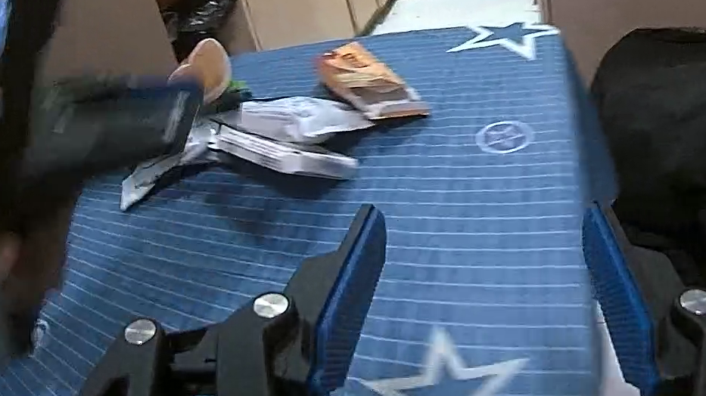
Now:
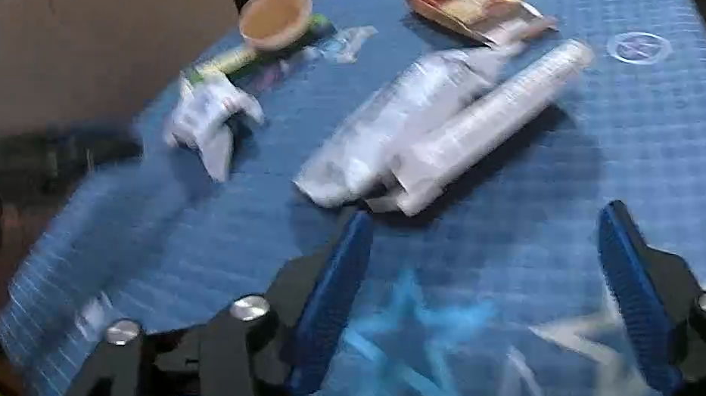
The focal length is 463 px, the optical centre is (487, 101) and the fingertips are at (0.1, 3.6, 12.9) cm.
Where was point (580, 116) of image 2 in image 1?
[433, 204]
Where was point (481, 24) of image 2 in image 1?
[370, 102]
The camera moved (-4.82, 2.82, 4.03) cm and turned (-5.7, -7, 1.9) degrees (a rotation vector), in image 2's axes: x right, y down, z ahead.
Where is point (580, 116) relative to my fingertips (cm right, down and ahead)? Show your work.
In image 1: (433, 204)
Lens distortion: small
With the camera's turn undone = (433, 204) rotated by (5.7, 7, -1.9) degrees = (493, 157)
Shift in x = 493 − 580 = -87 px
Pixels from centre = 493 − 487 = 6 px
Depth = (focal length × move right − pixels from centre × move ahead) ÷ shift = (463 × (-4.82) − 6 × 4.03) ÷ (-87) = (-2231.66 − 24.18) ÷ (-87) = -2255.84 ÷ (-87) = 25.9 cm
Right of the camera = (x − centre x) × depth ÷ focal length = (580 − 487) × 25.9 ÷ 463 = 5.2 cm
Down from the camera = (y − centre y) × depth ÷ focal length = (116 − 101) × 25.9 ÷ 463 = 0.8 cm
From the fingertips = (right, down, depth) − fingertips = (5.2, 0.8, 25.9) − (0.1, 3.6, 12.9) = (5.1, -2.8, 13.0) cm
Between the fingers? no
